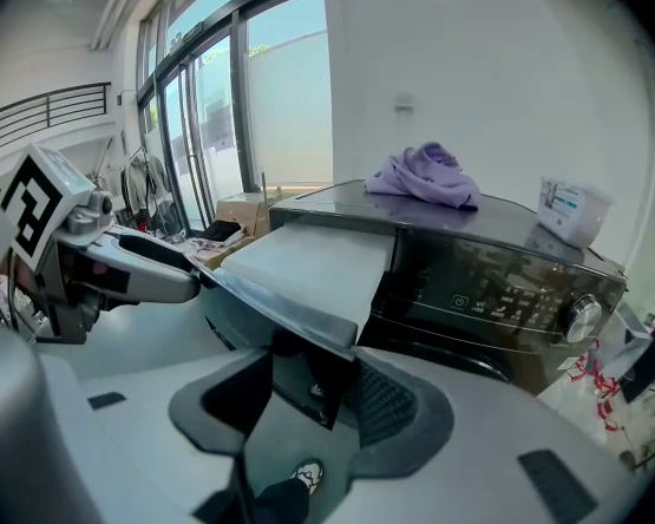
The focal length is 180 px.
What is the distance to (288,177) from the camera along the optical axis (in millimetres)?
1352

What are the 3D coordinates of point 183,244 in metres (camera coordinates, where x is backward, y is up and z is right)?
(-2.107, 0.252, -2.083)

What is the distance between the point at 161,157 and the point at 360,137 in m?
2.846

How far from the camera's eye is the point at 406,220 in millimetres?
192

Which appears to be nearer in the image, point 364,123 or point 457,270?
point 457,270

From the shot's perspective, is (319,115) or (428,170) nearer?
(428,170)

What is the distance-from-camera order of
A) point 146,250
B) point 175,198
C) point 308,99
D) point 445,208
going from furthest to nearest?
1. point 175,198
2. point 308,99
3. point 445,208
4. point 146,250

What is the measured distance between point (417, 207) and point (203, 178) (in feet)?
7.534

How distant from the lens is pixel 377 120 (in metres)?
0.739

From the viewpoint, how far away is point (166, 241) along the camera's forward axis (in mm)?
2020

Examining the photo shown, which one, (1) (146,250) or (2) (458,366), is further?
(2) (458,366)

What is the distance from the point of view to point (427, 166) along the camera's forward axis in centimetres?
28.7

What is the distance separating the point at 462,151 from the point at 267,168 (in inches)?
55.16

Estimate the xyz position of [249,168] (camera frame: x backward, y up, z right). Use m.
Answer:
(-1.415, 0.861, -0.698)

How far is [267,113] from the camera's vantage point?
1138mm

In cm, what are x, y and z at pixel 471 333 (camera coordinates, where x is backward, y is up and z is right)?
(-18.4, -8.9, 18.3)

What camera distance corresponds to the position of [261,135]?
49.17 inches

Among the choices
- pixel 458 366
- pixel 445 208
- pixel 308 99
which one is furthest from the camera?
pixel 308 99

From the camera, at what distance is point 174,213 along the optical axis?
209.2cm

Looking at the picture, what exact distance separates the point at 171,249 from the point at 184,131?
2499mm

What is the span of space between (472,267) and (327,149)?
1263 mm

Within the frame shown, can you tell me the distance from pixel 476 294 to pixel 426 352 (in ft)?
0.298

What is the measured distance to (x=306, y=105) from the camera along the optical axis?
101.9cm
